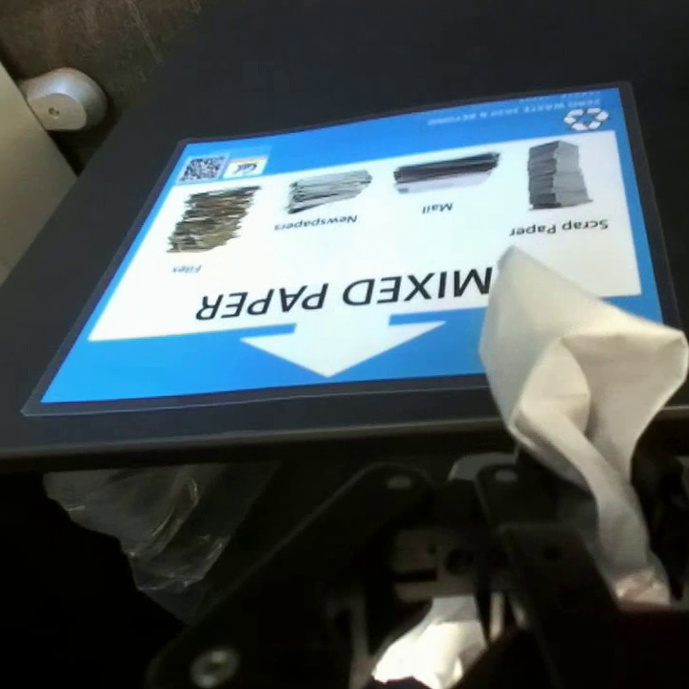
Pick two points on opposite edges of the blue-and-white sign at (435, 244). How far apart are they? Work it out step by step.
Actual size ≈ 27.8 cm
Endpoints: (104, 291), (645, 215)
Size in the image = √((645 - 104)² + (291 - 215)²) = 546 px
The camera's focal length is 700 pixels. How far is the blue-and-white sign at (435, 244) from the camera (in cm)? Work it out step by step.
Distance from the camera = focal length × actual size / size in the image = 700 × 27.8 / 546 = 35.6 cm
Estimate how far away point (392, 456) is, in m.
0.29
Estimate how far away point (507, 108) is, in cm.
42.0
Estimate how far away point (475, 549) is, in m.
0.10
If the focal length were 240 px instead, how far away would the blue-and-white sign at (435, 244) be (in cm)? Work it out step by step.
Distance from the camera = focal length × actual size / size in the image = 240 × 27.8 / 546 = 12.2 cm
